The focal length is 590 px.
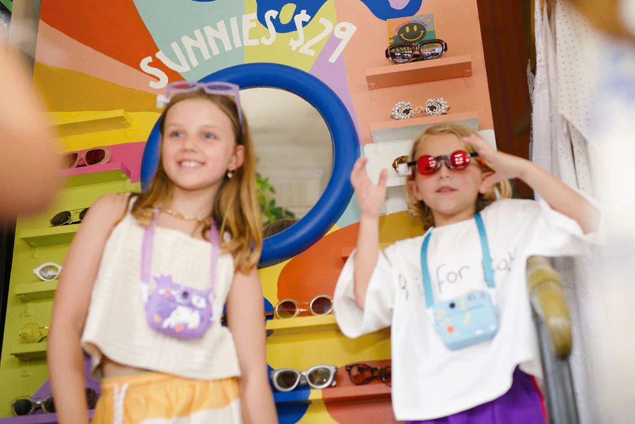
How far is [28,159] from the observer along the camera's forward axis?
0.59 m

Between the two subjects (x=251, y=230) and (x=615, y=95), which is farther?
(x=251, y=230)

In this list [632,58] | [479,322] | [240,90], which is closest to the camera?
[632,58]

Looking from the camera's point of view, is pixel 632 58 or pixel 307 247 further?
pixel 307 247

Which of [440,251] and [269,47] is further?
[269,47]

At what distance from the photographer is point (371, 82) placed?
7.12 feet

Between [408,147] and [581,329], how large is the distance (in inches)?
33.0

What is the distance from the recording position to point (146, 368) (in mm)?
1396

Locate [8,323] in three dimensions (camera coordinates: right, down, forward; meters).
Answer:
(-1.13, 0.41, 2.15)

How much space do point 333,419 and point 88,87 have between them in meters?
1.64

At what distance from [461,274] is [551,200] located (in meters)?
0.30

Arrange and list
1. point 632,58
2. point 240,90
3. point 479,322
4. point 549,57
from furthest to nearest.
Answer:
point 240,90
point 549,57
point 479,322
point 632,58

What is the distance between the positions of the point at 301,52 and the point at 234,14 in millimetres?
347

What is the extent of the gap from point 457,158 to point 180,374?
0.93 metres

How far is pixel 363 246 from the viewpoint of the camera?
1.66m

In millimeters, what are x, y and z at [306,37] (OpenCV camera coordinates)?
(-43, -690, 2326)

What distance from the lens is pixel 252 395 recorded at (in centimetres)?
153

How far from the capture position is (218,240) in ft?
5.38

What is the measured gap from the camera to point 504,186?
5.83 feet

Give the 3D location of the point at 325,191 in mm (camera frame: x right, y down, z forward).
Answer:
(29, -71, 2049)

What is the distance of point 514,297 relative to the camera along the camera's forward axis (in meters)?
1.46

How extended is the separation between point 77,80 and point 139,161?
19.6 inches

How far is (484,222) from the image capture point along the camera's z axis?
5.45 ft
